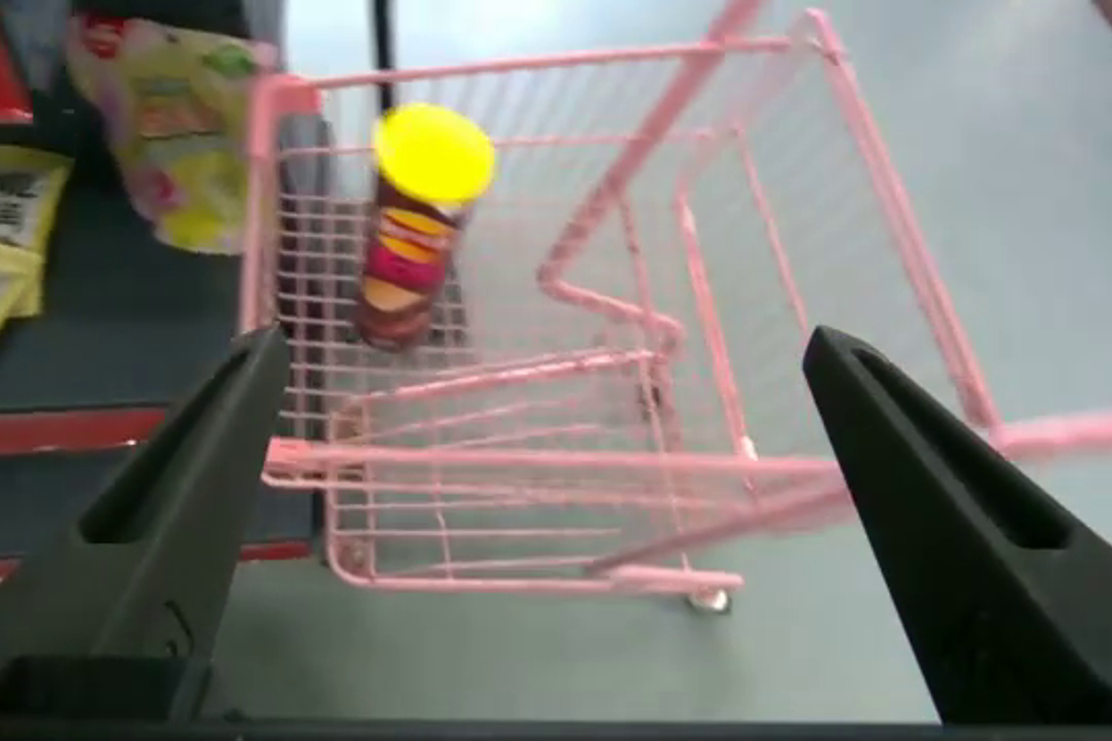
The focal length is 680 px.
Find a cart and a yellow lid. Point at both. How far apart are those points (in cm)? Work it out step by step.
Cart: at (538, 394), depth ≈ 116.1 cm
Yellow lid: at (433, 147), depth ≈ 38.4 cm
Offset across the image ≈ 19.6 cm
Depth offset = 116.1 − 38.4 = 77.7 cm
Distance = √(offset across the image² + depth offset²) = √(19.6² + 77.7²) = 80.1 cm
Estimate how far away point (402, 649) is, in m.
1.06
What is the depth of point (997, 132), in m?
1.73
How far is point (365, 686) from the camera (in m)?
1.03
